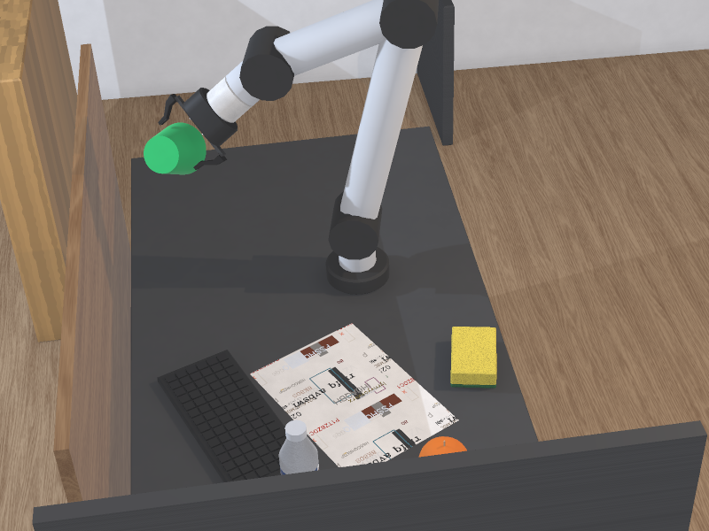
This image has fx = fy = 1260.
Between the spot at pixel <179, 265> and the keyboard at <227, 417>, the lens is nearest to the keyboard at <227, 417>.
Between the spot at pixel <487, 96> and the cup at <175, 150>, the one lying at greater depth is the spot at pixel <487, 96>.
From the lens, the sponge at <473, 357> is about 207 centimetres away.
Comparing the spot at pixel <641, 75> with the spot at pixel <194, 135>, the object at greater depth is the spot at pixel <641, 75>.
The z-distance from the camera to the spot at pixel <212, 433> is 198 centimetres.
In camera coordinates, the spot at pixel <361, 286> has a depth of 224 centimetres.
